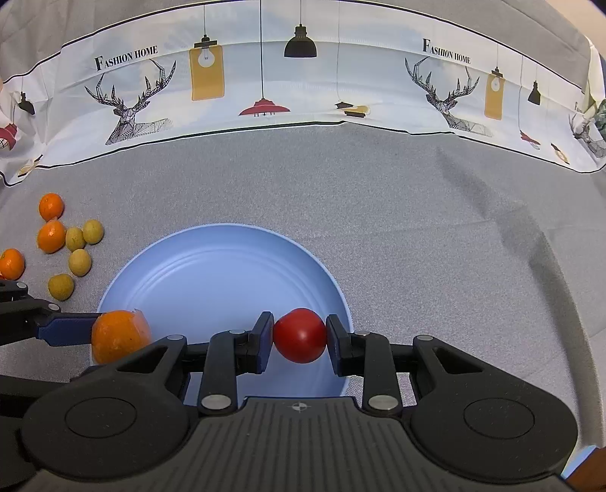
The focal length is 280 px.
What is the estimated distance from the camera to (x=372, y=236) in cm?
27.8

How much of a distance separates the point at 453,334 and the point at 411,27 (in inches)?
20.81

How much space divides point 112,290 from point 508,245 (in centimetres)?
41.6

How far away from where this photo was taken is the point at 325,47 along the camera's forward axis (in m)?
0.408

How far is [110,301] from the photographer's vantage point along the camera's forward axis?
19.3cm

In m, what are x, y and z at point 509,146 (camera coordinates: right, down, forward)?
(0.437, -0.223, 0.441)

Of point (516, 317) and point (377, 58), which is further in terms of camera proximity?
point (377, 58)

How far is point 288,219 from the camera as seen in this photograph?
0.283m

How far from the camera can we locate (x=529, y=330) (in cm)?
21.4

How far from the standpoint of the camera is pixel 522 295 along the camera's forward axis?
0.784ft

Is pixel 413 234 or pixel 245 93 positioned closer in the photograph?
pixel 413 234

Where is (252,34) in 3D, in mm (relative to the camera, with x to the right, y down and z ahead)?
(-81, -379, 379)

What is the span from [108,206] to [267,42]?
37.3 centimetres

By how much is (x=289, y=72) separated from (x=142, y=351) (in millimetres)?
504

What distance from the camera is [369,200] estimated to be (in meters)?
0.306

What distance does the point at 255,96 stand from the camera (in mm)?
437

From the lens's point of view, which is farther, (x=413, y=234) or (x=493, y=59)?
(x=493, y=59)

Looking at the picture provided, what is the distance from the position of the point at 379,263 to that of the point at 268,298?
0.354ft

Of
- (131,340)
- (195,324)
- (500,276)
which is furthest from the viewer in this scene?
(500,276)

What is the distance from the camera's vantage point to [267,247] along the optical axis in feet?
0.788

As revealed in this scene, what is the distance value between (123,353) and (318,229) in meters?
0.206

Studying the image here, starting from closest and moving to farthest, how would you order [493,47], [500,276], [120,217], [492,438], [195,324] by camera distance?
[492,438], [195,324], [500,276], [120,217], [493,47]

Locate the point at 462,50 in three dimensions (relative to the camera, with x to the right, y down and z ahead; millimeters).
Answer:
(337, -420, 404)
